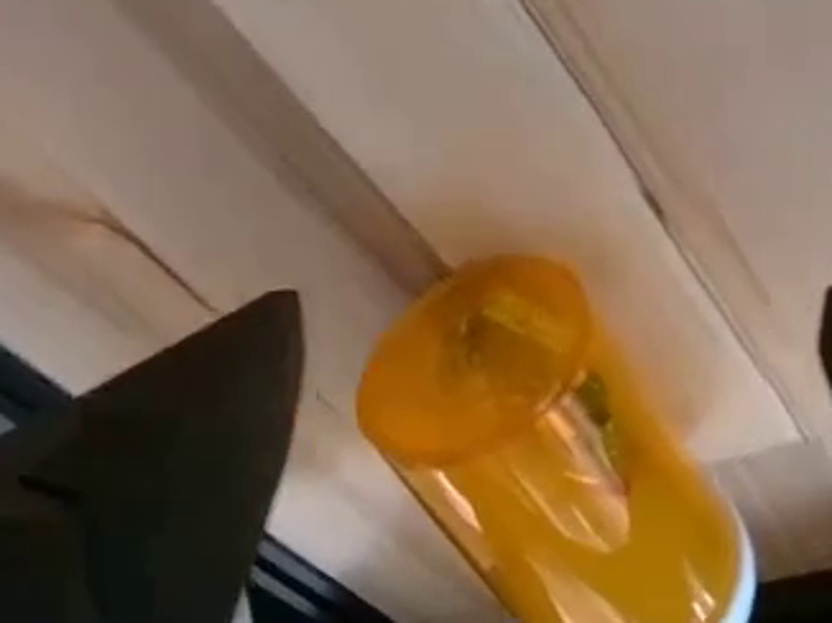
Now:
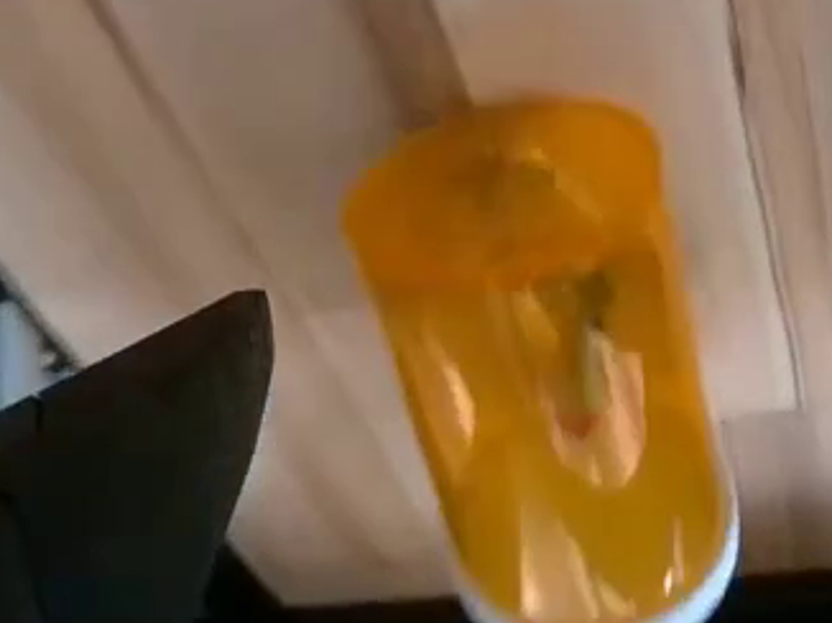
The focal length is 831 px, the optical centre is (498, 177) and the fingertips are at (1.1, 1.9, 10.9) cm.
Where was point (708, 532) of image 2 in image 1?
[719, 561]
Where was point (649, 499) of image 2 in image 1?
[652, 548]
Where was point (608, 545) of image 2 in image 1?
[630, 591]
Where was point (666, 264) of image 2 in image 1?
[616, 376]
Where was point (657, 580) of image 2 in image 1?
[686, 611]
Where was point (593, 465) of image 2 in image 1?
[595, 535]
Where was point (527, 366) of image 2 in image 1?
[515, 476]
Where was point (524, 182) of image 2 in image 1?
[498, 336]
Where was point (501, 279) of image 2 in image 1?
[487, 429]
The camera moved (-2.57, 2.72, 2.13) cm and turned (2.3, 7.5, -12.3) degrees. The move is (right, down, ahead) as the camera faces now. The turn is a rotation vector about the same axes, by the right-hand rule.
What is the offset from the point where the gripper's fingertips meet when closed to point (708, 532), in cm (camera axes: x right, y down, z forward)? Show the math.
Same point in image 1: (719, 561)
Lens distortion: small
Without the rotation = (719, 561) rotated by (-2.3, -7.5, 12.3) degrees = (520, 621)
Disparity in x = 520 − 708 = -188 px
Pixels from centre = 520 − 498 = 22 px
Depth = (focal length × move right − pixels from centre × move ahead) / disparity = (831 × (-2.57) − 22 × 2.13) / (-188) = (-2135.67 − 46.86) / (-188) = -2182.53 / (-188) = 11.6 cm
Right of the camera = (x − centre x) × depth / focal length = (708 − 498) × 11.6 / 831 = 2.9 cm
Down from the camera = (y − centre y) × depth / focal length = (532 − 177) × 11.6 / 831 = 5.0 cm
Offset = (right, down, depth) − fingertips = (2.9, 5.0, 11.6) − (1.1, 1.9, 10.9) = (1.8, 3.1, 0.7) cm
Between the fingers? no
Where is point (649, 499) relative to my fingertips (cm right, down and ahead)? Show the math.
Same point in image 1: (652, 548)
Lens distortion: small
Without the rotation = (652, 548) rotated by (-2.3, -7.5, 12.3) degrees = (458, 598)
Disparity in x = 458 − 649 = -191 px
Pixels from centre = 458 − 498 = -40 px
Depth = (focal length × move right − pixels from centre × move ahead) / disparity = (831 × (-2.57) − (-40) × 2.13) / (-191) = (-2135.67 − (-85.2)) / (-191) = -2050.47 / (-191) = 10.7 cm
Right of the camera = (x − centre x) × depth / focal length = (649 − 498) × 10.7 / 831 = 1.9 cm
Down from the camera = (y − centre y) × depth / focal length = (499 − 177) × 10.7 / 831 = 4.1 cm
Offset = (right, down, depth) − fingertips = (1.9, 4.1, 10.7) − (1.1, 1.9, 10.9) = (0.8, 2.2, -0.2) cm
Between the fingers? no
